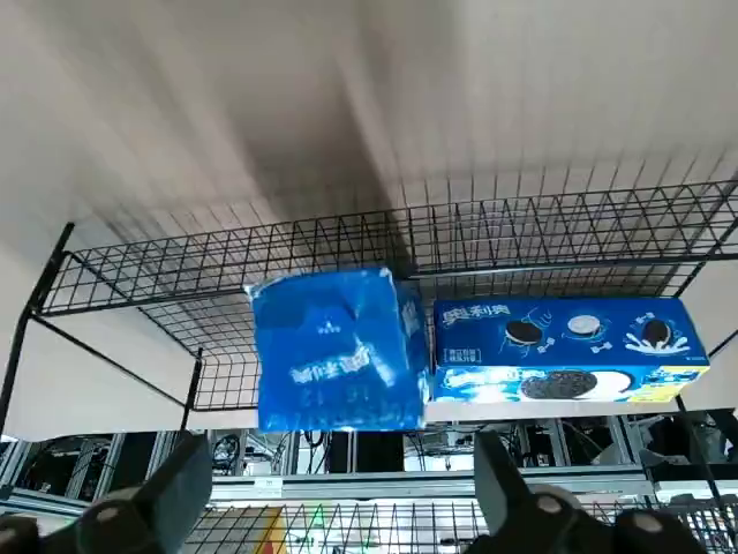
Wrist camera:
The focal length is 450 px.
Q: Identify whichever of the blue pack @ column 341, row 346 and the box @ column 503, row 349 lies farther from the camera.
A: box
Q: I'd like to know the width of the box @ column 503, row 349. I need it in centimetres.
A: 7
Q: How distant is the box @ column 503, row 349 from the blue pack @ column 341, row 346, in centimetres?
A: 13
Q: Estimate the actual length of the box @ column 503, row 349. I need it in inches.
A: 7
